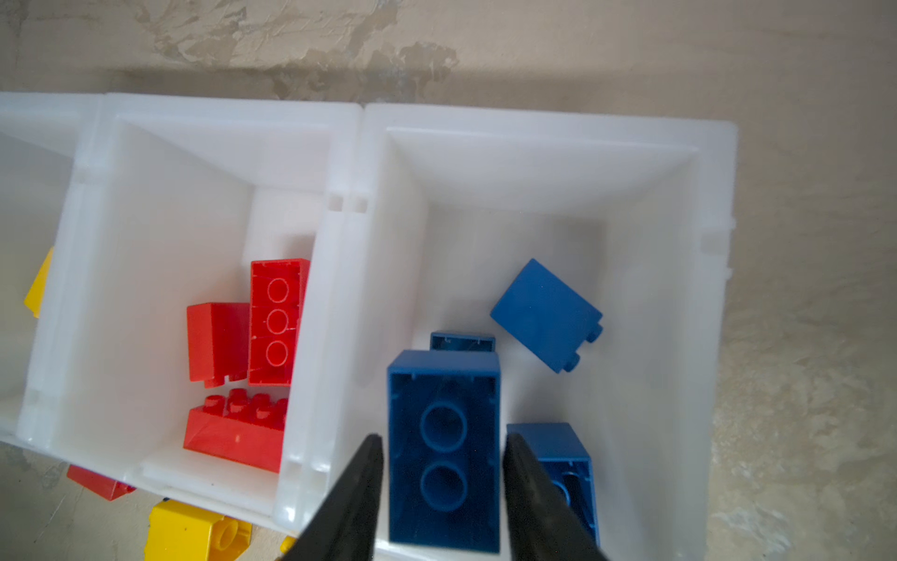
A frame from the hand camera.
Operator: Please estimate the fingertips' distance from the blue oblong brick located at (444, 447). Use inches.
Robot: 0.5 in.
